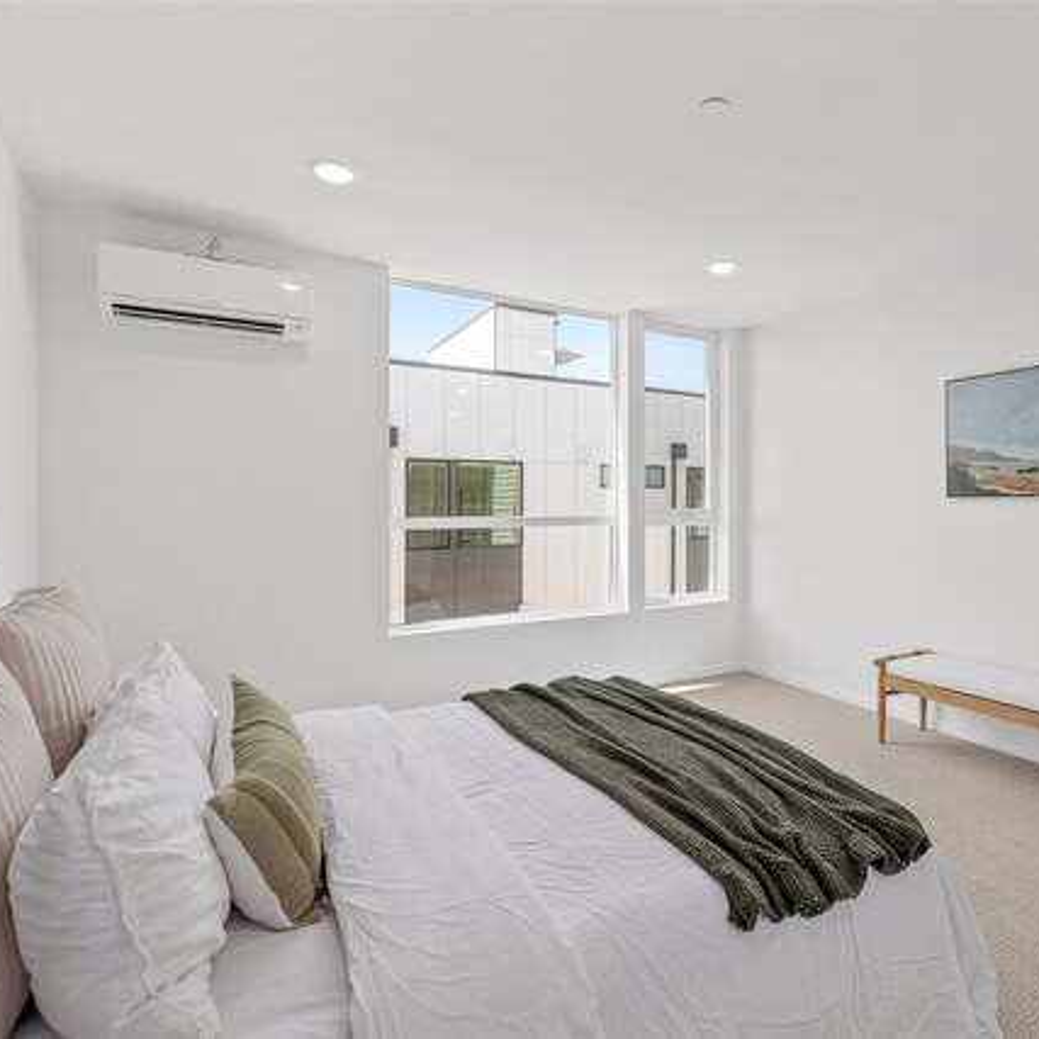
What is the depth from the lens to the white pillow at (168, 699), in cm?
161.5
